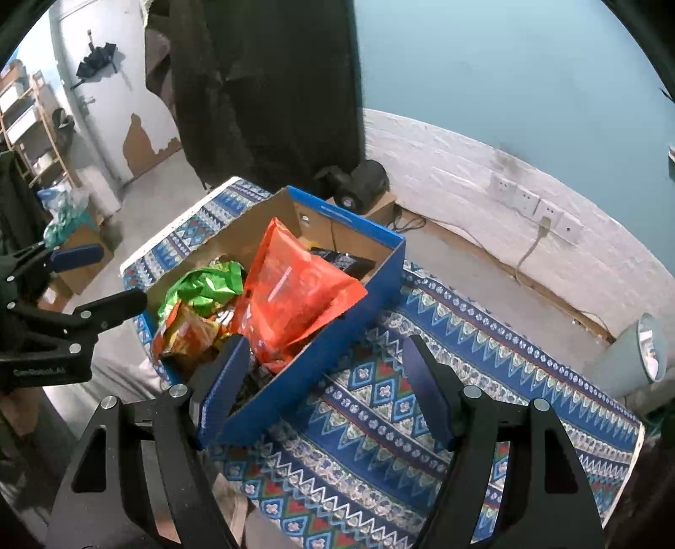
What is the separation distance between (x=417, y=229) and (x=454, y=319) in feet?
2.338

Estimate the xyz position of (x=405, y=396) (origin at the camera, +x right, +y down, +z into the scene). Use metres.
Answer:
(0.099, 0.155, 0.292)

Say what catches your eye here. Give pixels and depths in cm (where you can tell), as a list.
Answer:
- orange-red bag [295,295]: 21.3 cm
- grey waste bin [637,354]
- blue patterned cloth [467,377]

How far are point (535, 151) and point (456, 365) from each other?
63.5 centimetres

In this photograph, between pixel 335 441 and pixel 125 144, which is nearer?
pixel 335 441

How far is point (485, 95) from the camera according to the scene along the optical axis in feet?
1.604

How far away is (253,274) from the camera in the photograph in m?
0.243

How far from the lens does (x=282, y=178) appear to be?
0.764 m

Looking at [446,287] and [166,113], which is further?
[166,113]

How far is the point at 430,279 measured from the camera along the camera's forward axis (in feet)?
1.225

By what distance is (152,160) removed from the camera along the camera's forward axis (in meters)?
1.889

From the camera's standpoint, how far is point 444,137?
683 millimetres

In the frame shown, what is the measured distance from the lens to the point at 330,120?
746 mm

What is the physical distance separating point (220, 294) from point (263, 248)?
11.5cm

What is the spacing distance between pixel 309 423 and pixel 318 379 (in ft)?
0.189

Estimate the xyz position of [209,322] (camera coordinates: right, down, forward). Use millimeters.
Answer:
(-138, 58, 282)

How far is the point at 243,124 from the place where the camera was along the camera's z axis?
1.848 feet

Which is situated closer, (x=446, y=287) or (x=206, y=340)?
(x=206, y=340)
